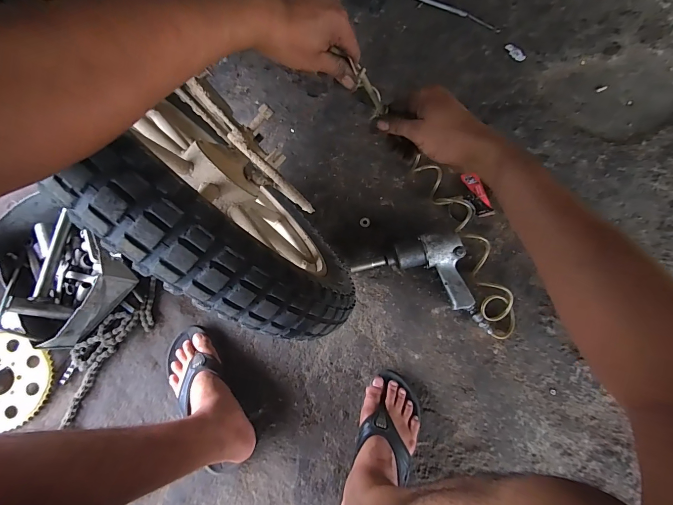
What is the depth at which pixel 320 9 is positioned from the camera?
0.32 meters

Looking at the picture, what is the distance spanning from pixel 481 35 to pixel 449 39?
107 millimetres

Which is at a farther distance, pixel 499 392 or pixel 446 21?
pixel 446 21

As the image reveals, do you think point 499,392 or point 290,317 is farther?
point 499,392

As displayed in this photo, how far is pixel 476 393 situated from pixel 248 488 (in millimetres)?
483

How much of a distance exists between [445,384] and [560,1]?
133.5 cm

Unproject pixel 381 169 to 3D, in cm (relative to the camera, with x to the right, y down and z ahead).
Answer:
(11.8, -21.8, 87.1)

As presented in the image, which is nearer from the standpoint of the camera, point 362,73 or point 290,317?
point 290,317

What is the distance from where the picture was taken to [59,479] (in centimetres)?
33.2

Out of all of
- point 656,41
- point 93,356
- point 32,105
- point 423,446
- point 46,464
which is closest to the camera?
point 32,105

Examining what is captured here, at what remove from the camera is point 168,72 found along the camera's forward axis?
0.24m

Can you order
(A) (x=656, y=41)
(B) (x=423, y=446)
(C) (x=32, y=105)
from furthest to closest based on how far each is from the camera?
(A) (x=656, y=41) > (B) (x=423, y=446) > (C) (x=32, y=105)

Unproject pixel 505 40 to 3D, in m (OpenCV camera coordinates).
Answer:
(0.534, -0.671, 1.052)

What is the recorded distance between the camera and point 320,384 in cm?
69.4

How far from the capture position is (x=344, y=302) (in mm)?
433

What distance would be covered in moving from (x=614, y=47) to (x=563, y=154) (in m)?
0.50

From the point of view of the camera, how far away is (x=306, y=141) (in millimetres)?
909

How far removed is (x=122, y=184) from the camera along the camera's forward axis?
0.796 feet

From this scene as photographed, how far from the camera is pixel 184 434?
0.50 metres

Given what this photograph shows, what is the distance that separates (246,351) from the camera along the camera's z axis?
28.34 inches

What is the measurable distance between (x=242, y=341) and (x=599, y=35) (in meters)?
1.42

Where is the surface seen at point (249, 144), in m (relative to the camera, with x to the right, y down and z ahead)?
(-0.119, -0.148, 0.457)

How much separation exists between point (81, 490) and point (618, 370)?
0.52 meters
